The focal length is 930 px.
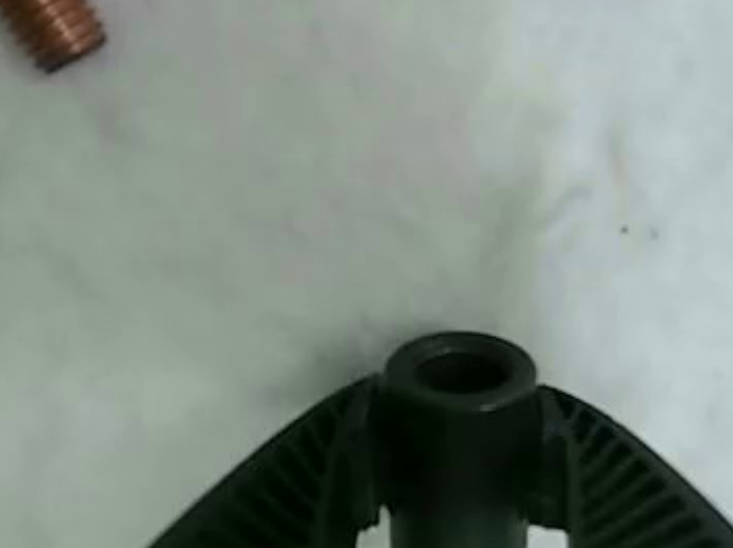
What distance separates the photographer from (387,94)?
0.413 ft

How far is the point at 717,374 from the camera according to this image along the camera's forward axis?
0.135 m

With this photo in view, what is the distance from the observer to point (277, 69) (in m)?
0.126

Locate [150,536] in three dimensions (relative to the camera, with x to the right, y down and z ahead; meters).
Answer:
(-0.033, 0.040, 0.150)

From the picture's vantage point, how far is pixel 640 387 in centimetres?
13.7

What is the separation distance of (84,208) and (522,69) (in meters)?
0.062

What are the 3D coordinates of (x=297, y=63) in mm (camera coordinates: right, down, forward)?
(-9, -28, 125)

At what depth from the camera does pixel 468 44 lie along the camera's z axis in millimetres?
123

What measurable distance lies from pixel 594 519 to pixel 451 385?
1.42 inches

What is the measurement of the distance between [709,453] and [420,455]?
1.98 inches

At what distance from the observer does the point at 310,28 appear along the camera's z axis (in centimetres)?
12.4

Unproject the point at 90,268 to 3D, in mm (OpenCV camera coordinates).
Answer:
(-38, -1, 136)

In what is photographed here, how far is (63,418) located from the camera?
0.144 m

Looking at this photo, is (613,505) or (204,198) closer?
(613,505)

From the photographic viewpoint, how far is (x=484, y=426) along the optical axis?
0.115 metres

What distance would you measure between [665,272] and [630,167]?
17mm

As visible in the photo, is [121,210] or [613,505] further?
[121,210]

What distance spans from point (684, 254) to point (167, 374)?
7.7 centimetres

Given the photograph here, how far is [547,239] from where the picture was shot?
0.131 meters

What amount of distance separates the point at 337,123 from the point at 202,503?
2.05 inches

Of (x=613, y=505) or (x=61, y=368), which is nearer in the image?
(x=613, y=505)
